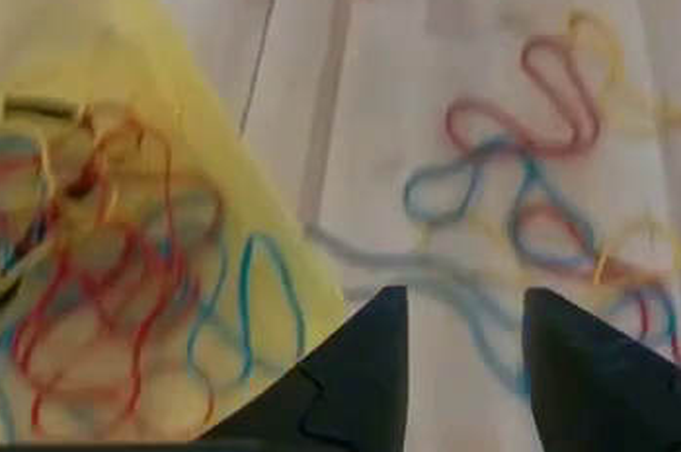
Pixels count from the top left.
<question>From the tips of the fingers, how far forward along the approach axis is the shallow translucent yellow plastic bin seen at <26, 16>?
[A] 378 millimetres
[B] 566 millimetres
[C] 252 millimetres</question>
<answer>C</answer>
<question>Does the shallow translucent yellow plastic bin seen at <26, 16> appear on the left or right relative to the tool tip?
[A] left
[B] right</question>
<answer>A</answer>
